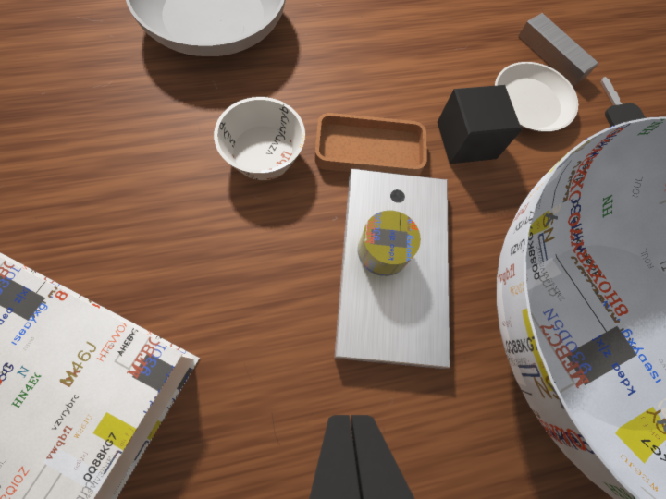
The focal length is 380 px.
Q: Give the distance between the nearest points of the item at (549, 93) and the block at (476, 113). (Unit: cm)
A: 0.9 cm
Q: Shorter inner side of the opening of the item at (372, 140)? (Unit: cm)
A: 3.0 cm
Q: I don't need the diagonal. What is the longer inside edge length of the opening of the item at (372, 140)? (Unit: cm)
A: 6.3 cm
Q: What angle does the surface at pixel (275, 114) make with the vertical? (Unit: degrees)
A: 19 degrees
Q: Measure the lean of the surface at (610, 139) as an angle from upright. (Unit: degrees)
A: 4 degrees
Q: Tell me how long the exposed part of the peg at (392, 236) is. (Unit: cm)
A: 2.1 cm
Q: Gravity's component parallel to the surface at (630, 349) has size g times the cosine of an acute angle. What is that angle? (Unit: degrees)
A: 90 degrees
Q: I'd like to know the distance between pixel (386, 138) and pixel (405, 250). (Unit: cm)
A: 9.1 cm
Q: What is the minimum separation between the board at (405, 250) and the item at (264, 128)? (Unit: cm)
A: 3.1 cm
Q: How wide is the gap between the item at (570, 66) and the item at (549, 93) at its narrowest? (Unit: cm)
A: 0.9 cm
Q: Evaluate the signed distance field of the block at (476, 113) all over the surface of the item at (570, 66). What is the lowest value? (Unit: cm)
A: 7.4 cm
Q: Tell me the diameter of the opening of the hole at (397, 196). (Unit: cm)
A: 0.9 cm
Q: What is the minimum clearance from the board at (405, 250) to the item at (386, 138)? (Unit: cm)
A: 0.4 cm
